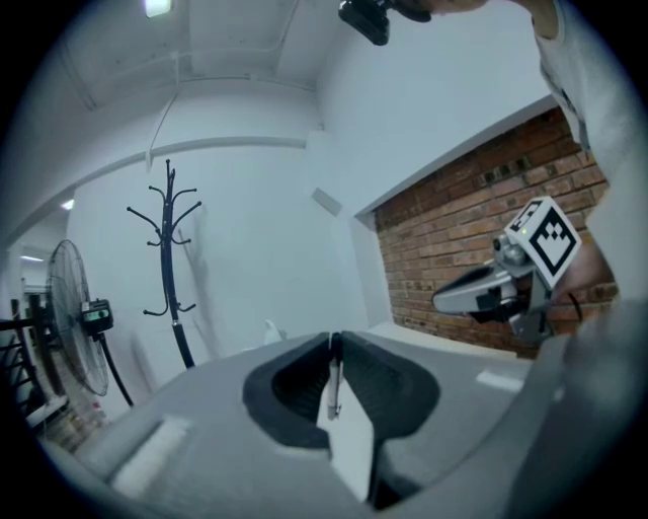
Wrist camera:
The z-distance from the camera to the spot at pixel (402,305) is 85.3 centimetres.
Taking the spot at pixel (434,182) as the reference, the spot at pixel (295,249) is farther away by 34.4 centimetres.
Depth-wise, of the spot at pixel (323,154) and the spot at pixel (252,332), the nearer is the spot at pixel (252,332).
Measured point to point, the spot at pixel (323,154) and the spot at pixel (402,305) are 111.1 centimetres apart.
